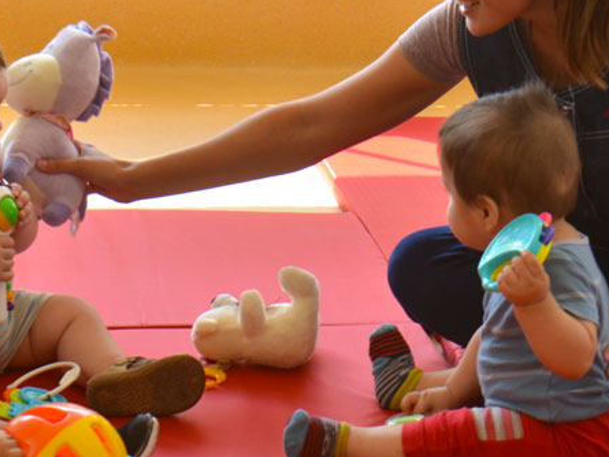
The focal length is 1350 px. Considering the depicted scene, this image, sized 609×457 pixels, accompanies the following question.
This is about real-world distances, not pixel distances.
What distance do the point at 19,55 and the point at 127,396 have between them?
8.35 ft

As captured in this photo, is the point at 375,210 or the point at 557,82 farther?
the point at 375,210

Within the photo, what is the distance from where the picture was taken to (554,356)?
67.7 inches

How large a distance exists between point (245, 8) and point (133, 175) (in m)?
2.30

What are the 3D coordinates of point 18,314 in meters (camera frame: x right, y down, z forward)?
(-0.45, 0.13, 2.13)

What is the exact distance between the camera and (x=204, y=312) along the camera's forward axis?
2.39m

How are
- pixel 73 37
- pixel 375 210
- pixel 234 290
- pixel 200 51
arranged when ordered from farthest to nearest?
pixel 200 51
pixel 375 210
pixel 234 290
pixel 73 37

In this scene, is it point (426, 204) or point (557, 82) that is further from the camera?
point (426, 204)

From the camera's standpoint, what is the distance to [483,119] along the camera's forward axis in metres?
1.77

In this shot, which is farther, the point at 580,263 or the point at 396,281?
the point at 396,281

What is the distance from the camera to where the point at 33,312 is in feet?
7.04

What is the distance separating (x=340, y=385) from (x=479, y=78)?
538 mm

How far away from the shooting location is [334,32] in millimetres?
4508

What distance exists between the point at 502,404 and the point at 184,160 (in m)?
0.73

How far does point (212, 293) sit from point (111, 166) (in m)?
0.40

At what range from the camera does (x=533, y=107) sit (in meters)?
1.79

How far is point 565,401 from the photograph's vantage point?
1.81 meters

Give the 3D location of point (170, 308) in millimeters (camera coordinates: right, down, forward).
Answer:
(-241, 144, 2436)

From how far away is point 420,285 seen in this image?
7.27 ft

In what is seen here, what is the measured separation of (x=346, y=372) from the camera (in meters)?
2.21

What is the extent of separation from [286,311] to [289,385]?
0.13m

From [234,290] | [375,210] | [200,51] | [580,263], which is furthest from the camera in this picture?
[200,51]

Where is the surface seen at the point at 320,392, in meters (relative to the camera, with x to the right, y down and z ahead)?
(0.03, 0.26, 2.13)
